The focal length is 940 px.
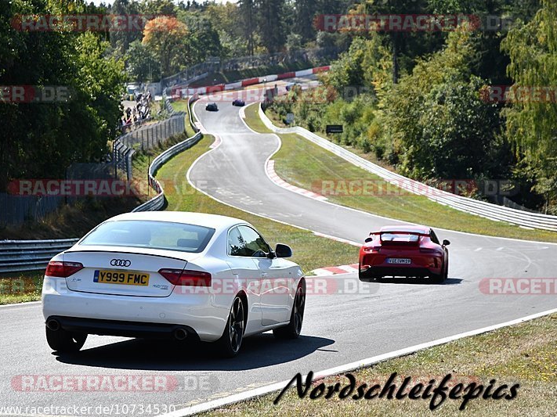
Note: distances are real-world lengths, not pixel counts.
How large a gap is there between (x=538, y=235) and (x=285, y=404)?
124 ft

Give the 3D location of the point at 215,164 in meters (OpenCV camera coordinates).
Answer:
(-4.61, -3.23, 69.09)

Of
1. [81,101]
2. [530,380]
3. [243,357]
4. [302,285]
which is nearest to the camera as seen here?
[530,380]

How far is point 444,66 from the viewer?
75.2 meters

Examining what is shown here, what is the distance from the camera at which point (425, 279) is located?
23.2 metres

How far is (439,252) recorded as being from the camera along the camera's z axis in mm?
21627

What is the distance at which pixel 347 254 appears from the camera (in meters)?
31.7

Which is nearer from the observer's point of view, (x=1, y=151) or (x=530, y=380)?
(x=530, y=380)

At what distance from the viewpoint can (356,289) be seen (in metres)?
19.5

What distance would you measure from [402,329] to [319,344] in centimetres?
180

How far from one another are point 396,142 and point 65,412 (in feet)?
208

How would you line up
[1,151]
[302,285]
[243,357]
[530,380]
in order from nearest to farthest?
[530,380]
[243,357]
[302,285]
[1,151]

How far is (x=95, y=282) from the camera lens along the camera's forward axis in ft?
30.0

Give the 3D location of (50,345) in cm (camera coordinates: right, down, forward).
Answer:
(-232, 139, 954)

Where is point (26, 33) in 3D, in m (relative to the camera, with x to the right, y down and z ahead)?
(-7.73, -5.38, 28.73)

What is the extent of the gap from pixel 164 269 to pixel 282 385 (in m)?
1.83

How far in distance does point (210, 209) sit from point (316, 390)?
136 feet

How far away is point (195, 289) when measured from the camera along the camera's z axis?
9126mm

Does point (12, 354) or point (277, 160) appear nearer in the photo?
point (12, 354)

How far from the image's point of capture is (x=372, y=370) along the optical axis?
8.90 meters

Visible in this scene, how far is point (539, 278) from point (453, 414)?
53.6 ft

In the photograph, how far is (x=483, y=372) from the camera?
8814mm
